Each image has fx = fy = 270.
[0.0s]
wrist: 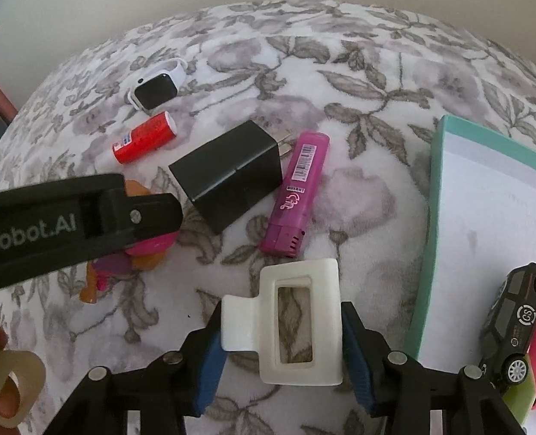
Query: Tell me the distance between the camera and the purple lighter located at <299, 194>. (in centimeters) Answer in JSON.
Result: {"result_cm": 14.1}
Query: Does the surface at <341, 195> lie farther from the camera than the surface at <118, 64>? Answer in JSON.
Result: {"result": false}
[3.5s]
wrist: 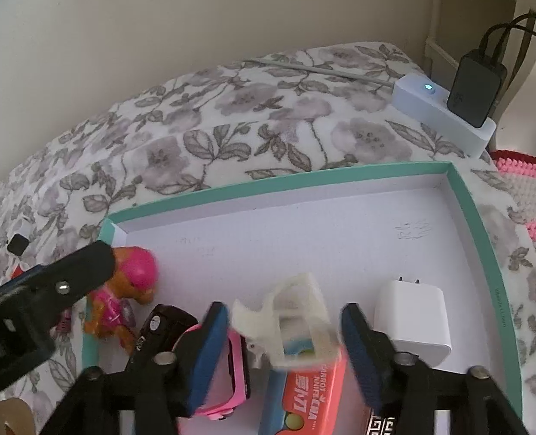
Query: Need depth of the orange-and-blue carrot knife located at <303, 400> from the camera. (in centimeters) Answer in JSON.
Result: {"result_cm": 11.5}
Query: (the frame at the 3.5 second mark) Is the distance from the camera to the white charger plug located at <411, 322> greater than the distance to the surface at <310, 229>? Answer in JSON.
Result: {"result": false}
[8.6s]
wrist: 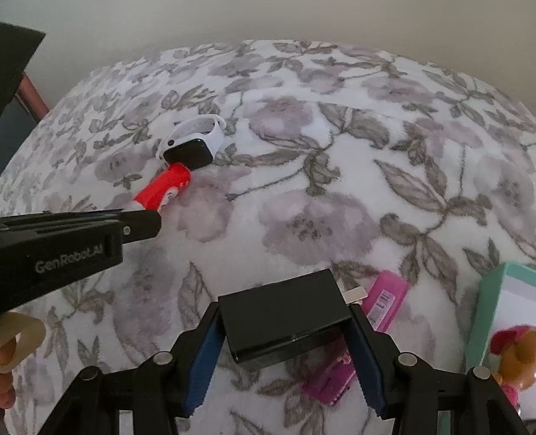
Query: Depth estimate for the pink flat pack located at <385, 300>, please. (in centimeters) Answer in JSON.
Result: {"result_cm": 12.6}
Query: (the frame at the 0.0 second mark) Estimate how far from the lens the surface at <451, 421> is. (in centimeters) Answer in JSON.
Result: {"result_cm": 4.5}
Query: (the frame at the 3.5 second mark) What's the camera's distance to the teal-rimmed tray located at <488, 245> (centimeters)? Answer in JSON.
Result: {"result_cm": 13.1}
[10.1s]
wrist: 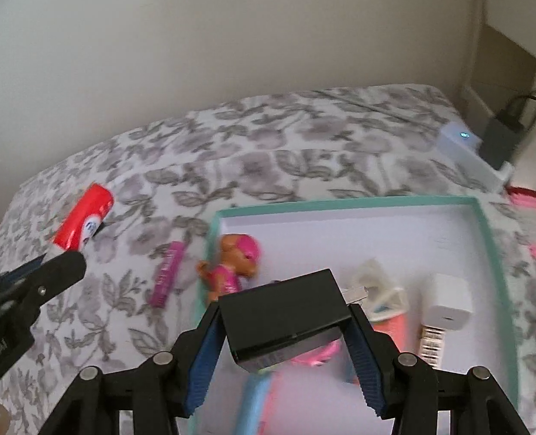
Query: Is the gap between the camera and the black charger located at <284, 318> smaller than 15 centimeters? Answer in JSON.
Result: {"result": true}
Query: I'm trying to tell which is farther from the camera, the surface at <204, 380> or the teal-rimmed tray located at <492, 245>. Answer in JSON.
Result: {"result": "teal-rimmed tray located at <492, 245>"}
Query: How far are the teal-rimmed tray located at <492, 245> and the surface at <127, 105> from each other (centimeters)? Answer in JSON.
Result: {"result_cm": 69.3}
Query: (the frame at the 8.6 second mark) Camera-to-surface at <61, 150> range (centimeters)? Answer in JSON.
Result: {"result_cm": 33.1}
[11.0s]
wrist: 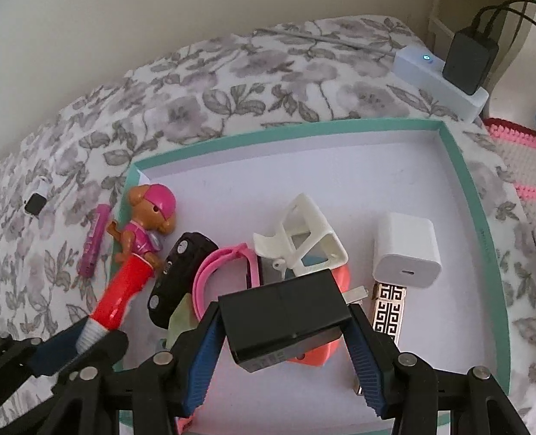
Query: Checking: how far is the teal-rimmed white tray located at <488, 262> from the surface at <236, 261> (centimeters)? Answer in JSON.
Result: {"result_cm": 19.3}
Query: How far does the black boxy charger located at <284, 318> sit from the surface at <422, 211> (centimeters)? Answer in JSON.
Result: {"result_cm": 15.4}
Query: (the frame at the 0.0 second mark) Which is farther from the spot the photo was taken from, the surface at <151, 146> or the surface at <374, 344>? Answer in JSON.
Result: {"result": "surface at <151, 146>"}
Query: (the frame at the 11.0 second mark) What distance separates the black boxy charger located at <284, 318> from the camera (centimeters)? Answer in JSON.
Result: {"result_cm": 9.9}
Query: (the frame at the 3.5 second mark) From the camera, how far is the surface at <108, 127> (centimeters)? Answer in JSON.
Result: {"result_cm": 35.2}
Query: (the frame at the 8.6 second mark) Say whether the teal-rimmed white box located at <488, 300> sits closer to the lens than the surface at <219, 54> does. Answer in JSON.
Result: {"result": true}
